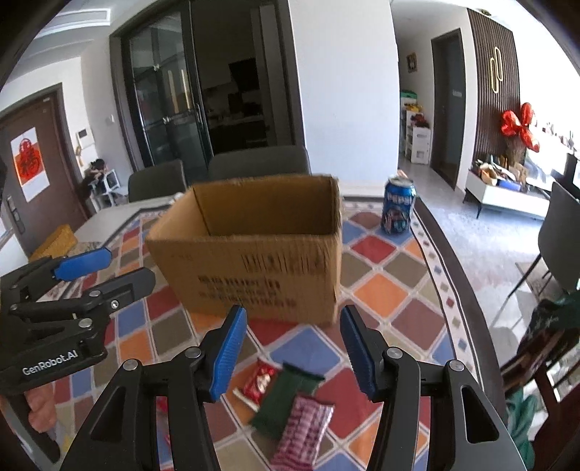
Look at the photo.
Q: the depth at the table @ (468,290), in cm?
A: The distance from the camera to the table @ (468,290) is 28.2 centimetres.
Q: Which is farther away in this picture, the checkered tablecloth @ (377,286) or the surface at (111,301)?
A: Out of the checkered tablecloth @ (377,286) and the surface at (111,301), the one further from the camera is the checkered tablecloth @ (377,286).
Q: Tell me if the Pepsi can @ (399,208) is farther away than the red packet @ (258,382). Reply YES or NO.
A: YES
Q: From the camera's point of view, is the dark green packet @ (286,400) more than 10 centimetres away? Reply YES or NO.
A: YES
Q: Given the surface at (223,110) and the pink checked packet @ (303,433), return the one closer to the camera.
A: For the surface at (223,110) versus the pink checked packet @ (303,433), closer to the camera is the pink checked packet @ (303,433).
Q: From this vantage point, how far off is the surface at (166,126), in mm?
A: From where the picture was taken, the surface at (166,126) is about 1413 millimetres away.
